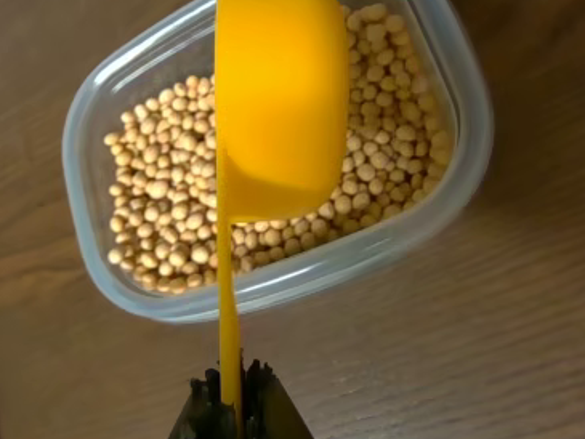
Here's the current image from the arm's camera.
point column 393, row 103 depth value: 211 millimetres
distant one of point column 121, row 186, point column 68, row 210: point column 68, row 210
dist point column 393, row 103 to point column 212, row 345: 144 millimetres
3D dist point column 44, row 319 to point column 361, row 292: 190 millimetres
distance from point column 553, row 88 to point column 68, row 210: 257 millimetres
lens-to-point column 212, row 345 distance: 260 millimetres
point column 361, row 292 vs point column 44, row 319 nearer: point column 361, row 292
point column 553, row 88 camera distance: 231 millimetres
